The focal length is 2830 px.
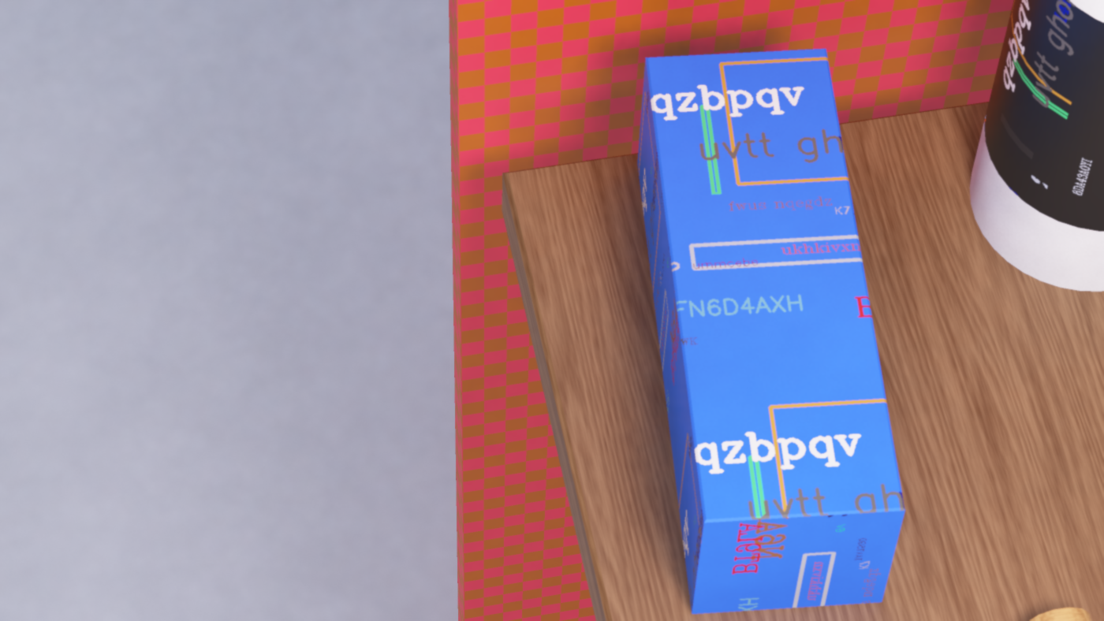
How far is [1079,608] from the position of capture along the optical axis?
993 millimetres

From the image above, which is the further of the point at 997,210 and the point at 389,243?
the point at 389,243

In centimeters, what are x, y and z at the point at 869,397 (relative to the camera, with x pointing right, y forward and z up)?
(11.1, 98.6, -3.0)

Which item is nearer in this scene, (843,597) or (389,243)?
(843,597)

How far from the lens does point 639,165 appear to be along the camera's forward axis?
1.117 meters

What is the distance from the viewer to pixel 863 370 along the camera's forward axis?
992mm

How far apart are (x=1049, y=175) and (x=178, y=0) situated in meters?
1.273

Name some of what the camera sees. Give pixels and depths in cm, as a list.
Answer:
- box (766, 334): 99.9 cm

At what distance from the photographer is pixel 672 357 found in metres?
1.032

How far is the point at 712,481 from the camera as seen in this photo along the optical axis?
0.966 metres

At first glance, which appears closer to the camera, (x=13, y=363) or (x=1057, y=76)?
(x=1057, y=76)

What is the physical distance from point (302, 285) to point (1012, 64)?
1093 millimetres

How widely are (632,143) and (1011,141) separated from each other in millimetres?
200

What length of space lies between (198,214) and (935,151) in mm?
1054

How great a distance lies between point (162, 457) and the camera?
1984mm

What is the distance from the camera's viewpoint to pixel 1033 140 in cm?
104.1

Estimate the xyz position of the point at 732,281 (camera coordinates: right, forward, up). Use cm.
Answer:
(6.4, 101.1, 1.0)

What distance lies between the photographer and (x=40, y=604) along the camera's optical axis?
1.918 meters
